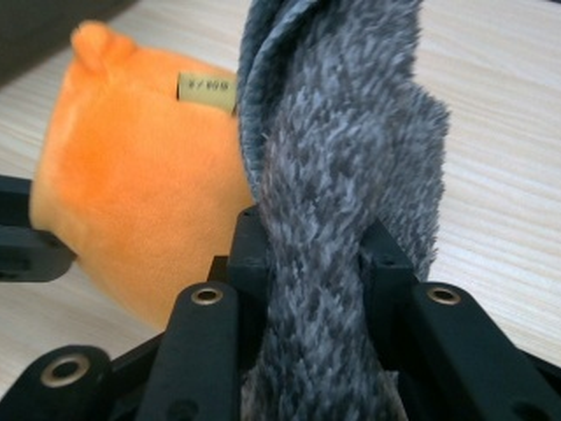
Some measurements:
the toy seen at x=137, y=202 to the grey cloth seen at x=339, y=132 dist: 3.3 inches
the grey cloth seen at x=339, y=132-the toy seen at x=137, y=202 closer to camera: The grey cloth
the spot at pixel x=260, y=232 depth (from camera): 3.5 inches
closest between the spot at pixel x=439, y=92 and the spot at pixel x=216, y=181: The spot at pixel x=216, y=181
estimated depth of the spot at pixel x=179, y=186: 5.1 inches
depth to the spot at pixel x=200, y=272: 4.8 inches
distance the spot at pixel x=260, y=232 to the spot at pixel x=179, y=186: 2.0 inches
